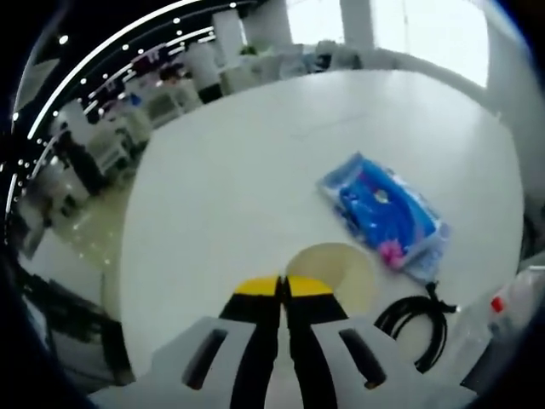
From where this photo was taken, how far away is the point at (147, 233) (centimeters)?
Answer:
27.1 cm
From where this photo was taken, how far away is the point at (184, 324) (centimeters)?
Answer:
16.6 cm
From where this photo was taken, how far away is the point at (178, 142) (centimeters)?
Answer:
49.7 cm
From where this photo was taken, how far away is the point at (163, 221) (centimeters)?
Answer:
28.5 cm
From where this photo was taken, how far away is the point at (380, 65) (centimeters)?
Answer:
104.1 cm
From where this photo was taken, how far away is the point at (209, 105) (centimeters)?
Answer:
70.7 cm
